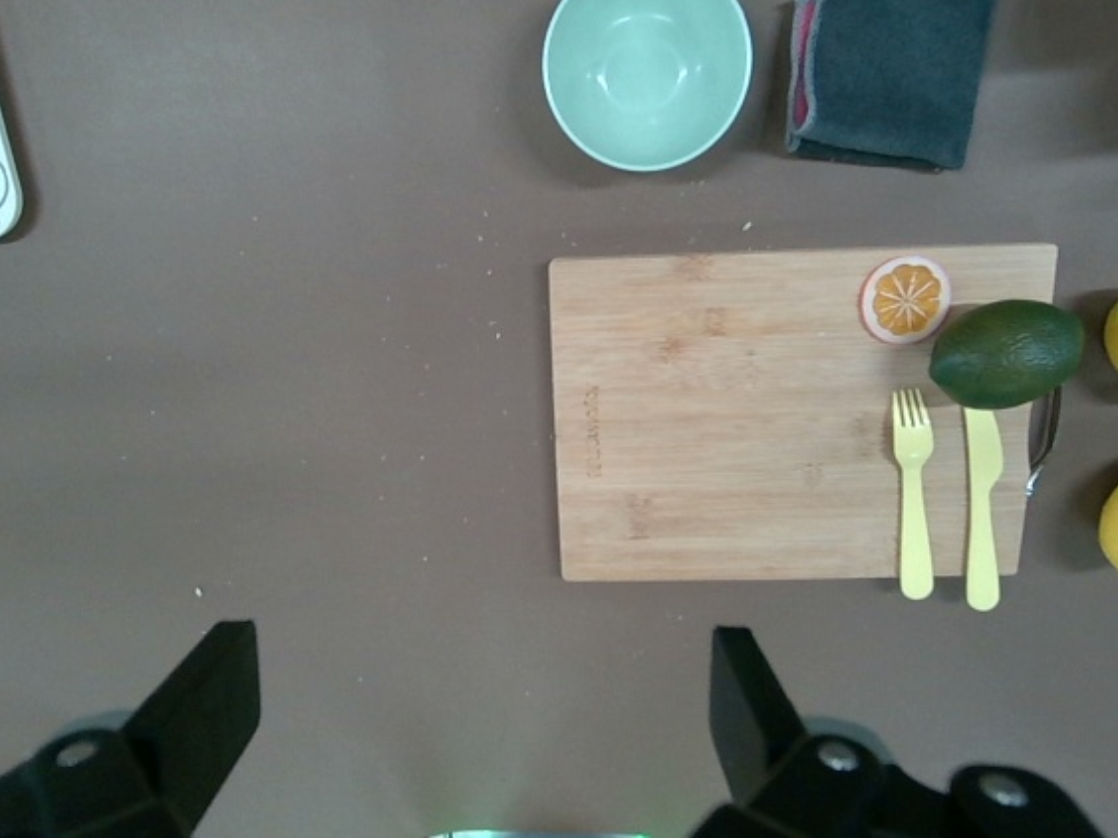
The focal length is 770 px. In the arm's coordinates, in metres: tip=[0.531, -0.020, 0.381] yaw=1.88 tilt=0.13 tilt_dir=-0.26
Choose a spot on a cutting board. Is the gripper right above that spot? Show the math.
Cutting board: pixel (721, 382)
Spot straight below the gripper: (561, 328)
Error right in the image ≈ 0.109 m
Error up in the image ≈ -0.037 m
Image right, in the arm's axes = (cos(yaw), sin(yaw)) = (cos(1.88), sin(1.88)) = (-0.304, 0.953)
Image up, in the arm's axes = (-sin(yaw), cos(yaw)) = (-0.953, -0.304)
Move = error right * image right + error up * image up = 0.109 * (-0.304, 0.953) + (-0.037) * (-0.953, -0.304) = (0.002, 0.115) m
Goal = tip + move = (0.531, -0.020) + (0.002, 0.115) = (0.533, 0.095) m
Length of the move = sqrt(0.002^2 + 0.115^2) = 0.115 m
Lined up (within 0.02 m)? 0.115 >= 0.02, so no
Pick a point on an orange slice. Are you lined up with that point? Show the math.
Orange slice: pixel (906, 296)
Spot straight below the gripper: (561, 328)
Error right in the image ≈ 0.225 m
Error up in the image ≈ 0.023 m
Image right, in the arm's axes = (cos(yaw), sin(yaw)) = (cos(1.88), sin(1.88)) = (-0.304, 0.953)
Image up, in the arm's axes = (-sin(yaw), cos(yaw)) = (-0.953, -0.304)
Move = error right * image right + error up * image up = 0.225 * (-0.304, 0.953) + 0.023 * (-0.953, -0.304) = (-0.090, 0.207) m
Goal = tip + move = (0.531, -0.020) + (-0.090, 0.207) = (0.441, 0.187) m
Length of the move = sqrt((-0.090)^2 + 0.207^2) = 0.226 m
Lined up (within 0.02 m)? 0.226 >= 0.02, so no
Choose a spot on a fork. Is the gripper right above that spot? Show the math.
Fork: pixel (910, 421)
Spot straight below the gripper: (561, 328)
Error right in the image ≈ 0.234 m
Error up in the image ≈ -0.061 m
Image right, in the arm's axes = (cos(yaw), sin(yaw)) = (cos(1.88), sin(1.88)) = (-0.304, 0.953)
Image up, in the arm's axes = (-sin(yaw), cos(yaw)) = (-0.953, -0.304)
Move = error right * image right + error up * image up = 0.234 * (-0.304, 0.953) + (-0.061) * (-0.953, -0.304) = (-0.013, 0.242) m
Goal = tip + move = (0.531, -0.020) + (-0.013, 0.242) = (0.518, 0.222) m
Length of the move = sqrt((-0.013)^2 + 0.242^2) = 0.242 m
Lined up (within 0.02 m)? 0.242 >= 0.02, so no
